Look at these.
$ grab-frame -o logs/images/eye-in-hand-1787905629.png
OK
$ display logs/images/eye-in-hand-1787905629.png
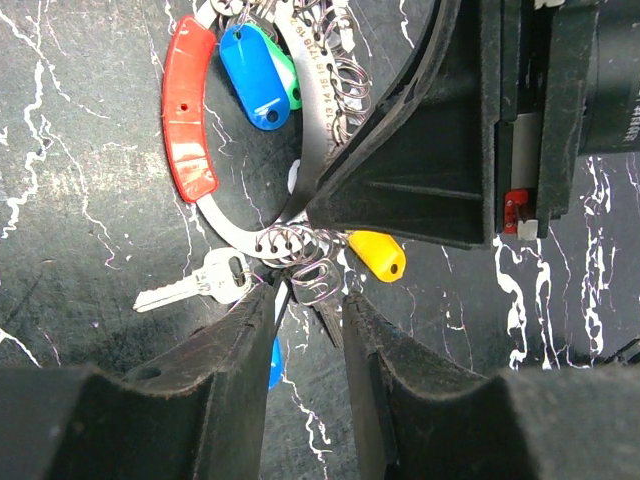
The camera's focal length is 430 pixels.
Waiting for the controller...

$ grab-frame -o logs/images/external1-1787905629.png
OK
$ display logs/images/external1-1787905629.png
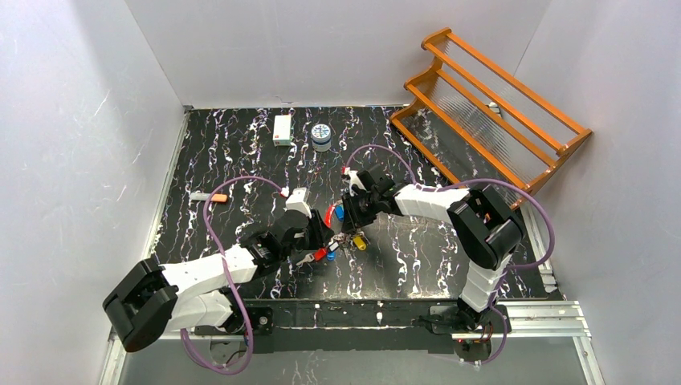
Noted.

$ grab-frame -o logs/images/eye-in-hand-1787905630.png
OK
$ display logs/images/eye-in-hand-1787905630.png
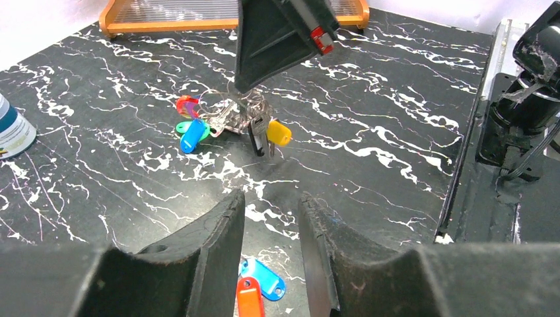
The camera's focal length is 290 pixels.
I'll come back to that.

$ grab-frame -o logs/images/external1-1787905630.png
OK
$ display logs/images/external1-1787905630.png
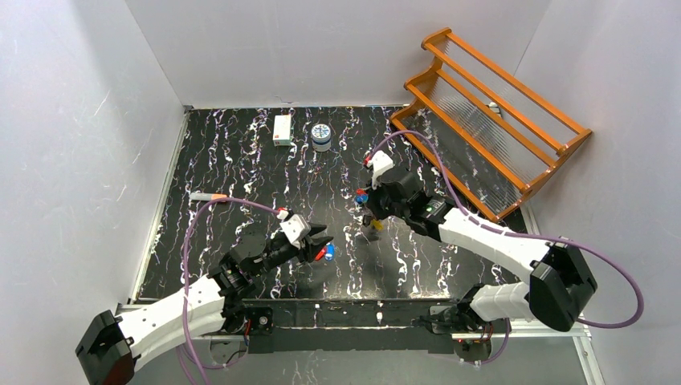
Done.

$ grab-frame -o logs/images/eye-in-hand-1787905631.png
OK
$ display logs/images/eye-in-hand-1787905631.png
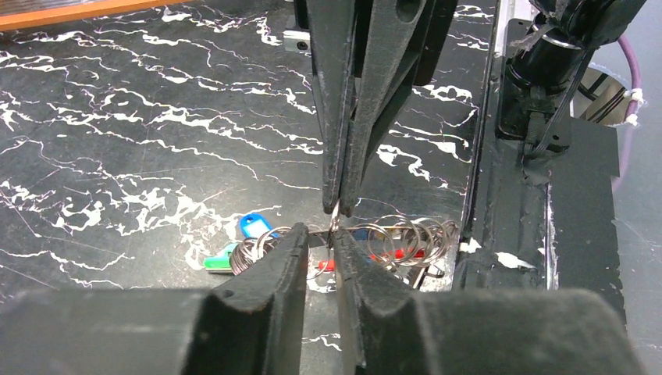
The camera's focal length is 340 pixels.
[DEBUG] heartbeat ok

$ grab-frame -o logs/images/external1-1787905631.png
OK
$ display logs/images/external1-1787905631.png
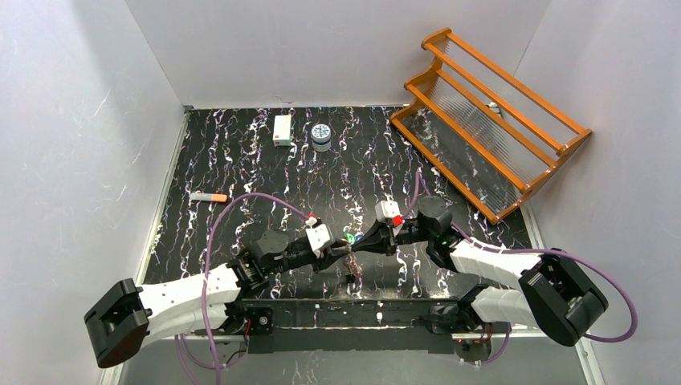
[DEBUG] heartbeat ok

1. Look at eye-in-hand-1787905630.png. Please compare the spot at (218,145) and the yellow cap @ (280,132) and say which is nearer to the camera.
yellow cap @ (280,132)
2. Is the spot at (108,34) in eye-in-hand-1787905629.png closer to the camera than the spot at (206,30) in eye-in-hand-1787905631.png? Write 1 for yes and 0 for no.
1
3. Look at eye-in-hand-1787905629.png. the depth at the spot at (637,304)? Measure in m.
0.420
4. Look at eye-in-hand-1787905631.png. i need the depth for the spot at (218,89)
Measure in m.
0.384
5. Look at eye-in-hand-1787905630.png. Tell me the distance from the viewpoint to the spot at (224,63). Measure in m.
0.486
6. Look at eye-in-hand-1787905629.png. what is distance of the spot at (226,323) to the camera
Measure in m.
0.105
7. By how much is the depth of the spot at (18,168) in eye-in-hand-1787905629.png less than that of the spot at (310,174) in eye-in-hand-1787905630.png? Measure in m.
0.189
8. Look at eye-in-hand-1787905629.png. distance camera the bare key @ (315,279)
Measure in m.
0.226
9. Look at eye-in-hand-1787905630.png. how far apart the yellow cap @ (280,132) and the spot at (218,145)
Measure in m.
0.104
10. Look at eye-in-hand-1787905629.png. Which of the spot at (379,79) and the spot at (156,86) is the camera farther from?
spot at (379,79)
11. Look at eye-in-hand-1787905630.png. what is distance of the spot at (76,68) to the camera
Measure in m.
0.486
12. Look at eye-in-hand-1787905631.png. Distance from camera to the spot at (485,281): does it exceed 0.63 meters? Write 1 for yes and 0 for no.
0
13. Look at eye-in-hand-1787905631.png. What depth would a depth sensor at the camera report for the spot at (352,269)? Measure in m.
0.091
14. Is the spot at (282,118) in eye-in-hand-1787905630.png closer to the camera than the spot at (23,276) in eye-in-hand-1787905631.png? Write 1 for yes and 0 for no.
0
